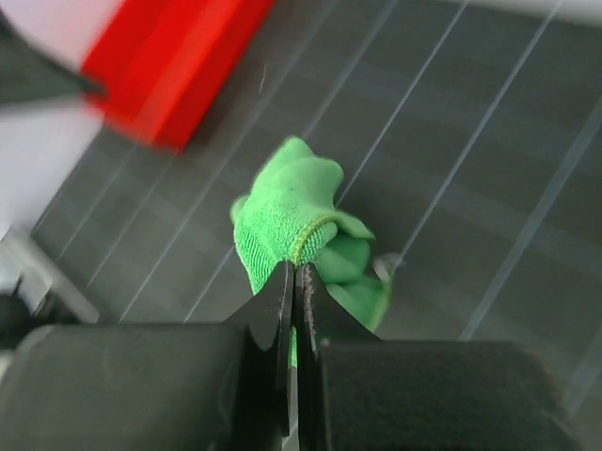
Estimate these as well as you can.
the spot at (x=172, y=105) z-depth: 565 mm
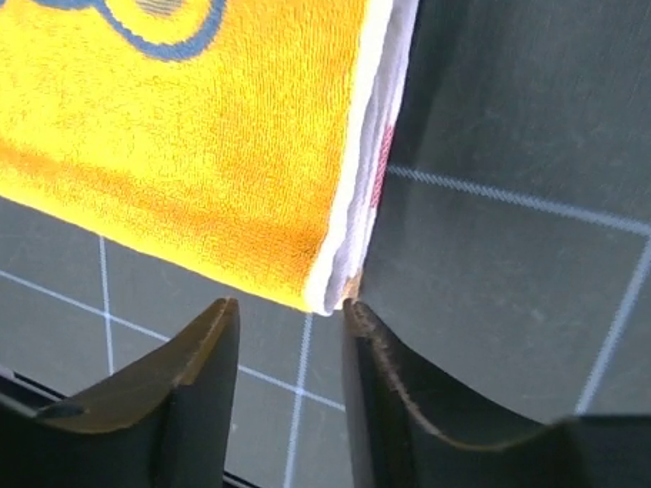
the spot at (x=104, y=209) z-depth: 217 mm
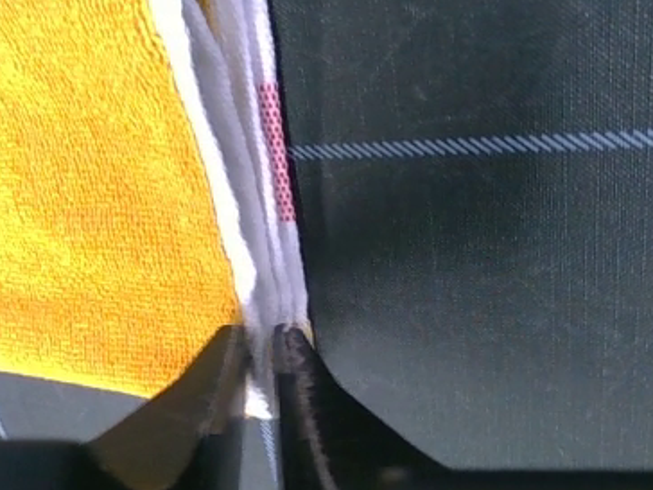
the spot at (x=112, y=262) z-depth: 157 mm
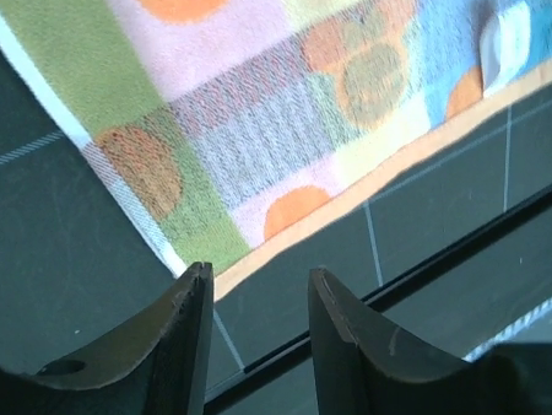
the spot at (x=514, y=322) z-depth: 420 mm
